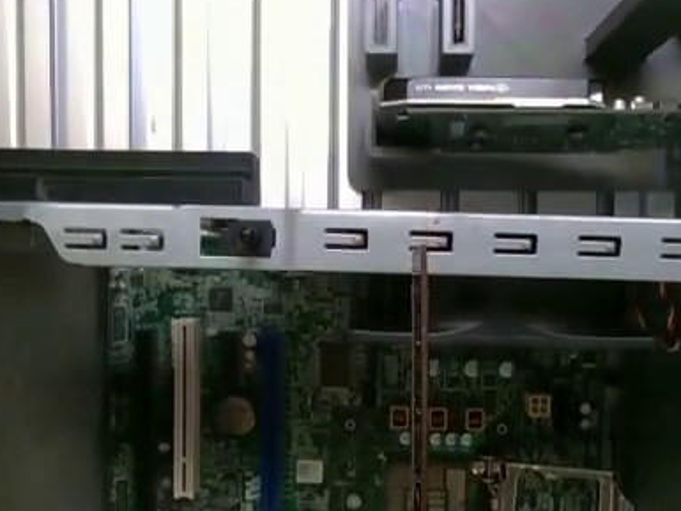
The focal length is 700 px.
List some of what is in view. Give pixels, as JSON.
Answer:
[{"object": "ram", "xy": [420, 402]}]

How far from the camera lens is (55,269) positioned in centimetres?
30.3

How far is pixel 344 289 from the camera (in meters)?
0.342

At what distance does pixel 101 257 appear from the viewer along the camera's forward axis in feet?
0.615

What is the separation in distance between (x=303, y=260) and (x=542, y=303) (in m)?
0.070

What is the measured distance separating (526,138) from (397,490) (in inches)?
6.96

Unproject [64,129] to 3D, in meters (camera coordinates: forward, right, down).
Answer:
(0.360, -0.137, -0.062)

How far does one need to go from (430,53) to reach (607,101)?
9.0 centimetres

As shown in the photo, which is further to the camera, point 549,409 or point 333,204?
point 333,204

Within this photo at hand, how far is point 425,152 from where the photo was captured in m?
0.332

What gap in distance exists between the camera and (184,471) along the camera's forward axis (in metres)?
0.335

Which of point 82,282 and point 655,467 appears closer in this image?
point 655,467

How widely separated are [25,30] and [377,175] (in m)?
0.189

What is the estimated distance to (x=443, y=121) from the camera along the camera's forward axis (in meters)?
0.288

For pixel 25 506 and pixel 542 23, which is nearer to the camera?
pixel 25 506

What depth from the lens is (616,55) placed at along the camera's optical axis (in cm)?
33.3

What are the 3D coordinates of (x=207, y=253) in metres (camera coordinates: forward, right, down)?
(0.187, -0.035, 0.000)

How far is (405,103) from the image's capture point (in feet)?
0.920
